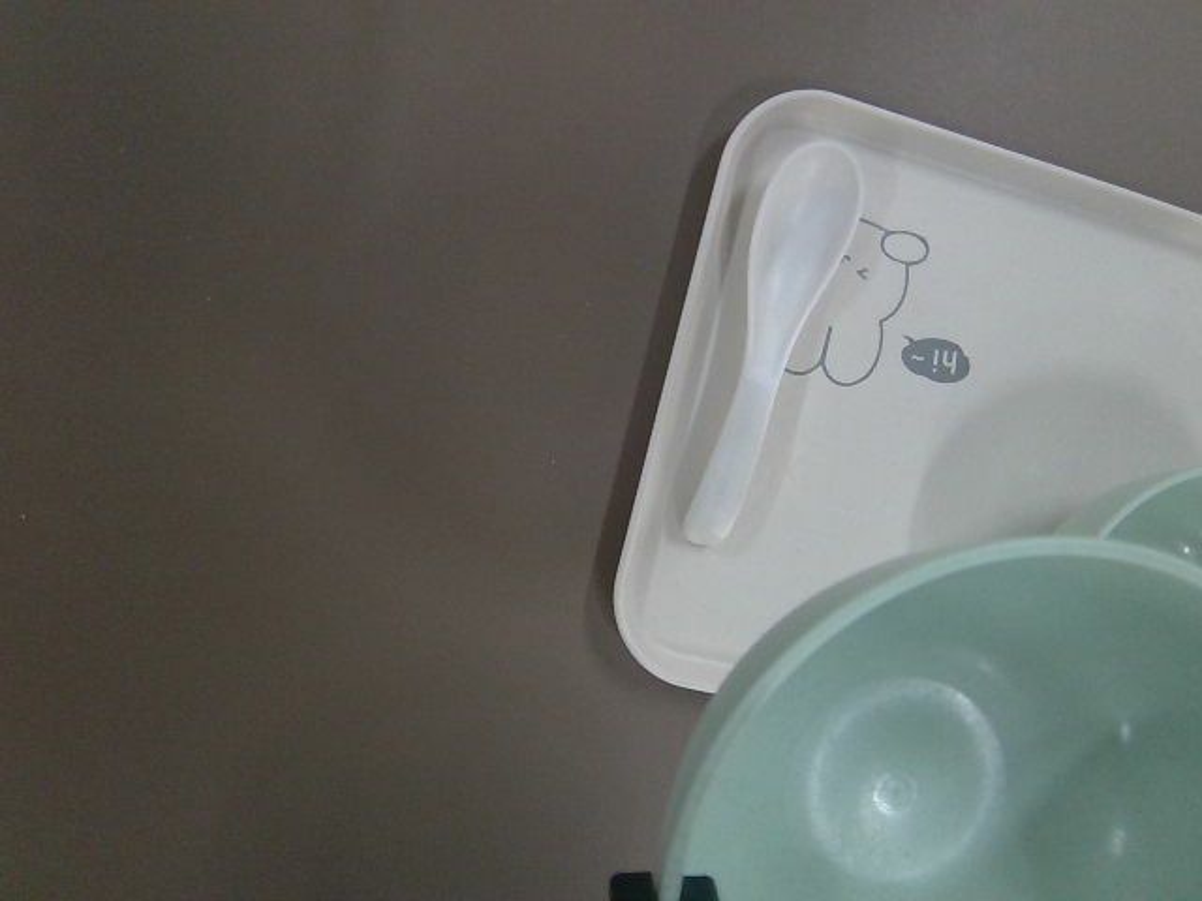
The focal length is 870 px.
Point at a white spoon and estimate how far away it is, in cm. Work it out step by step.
Pixel: (812, 201)
Edge pixels: (684, 525), (836, 145)
Size in the image = √((836 - 684)² + (525 - 145)²) = 409 px
True size ≈ 14.3 cm
Depth = focal length × true size / size in the image = 870 × 14.3 / 409 = 30.4 cm
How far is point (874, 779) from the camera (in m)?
0.200
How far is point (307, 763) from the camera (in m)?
0.313
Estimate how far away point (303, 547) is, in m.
0.308
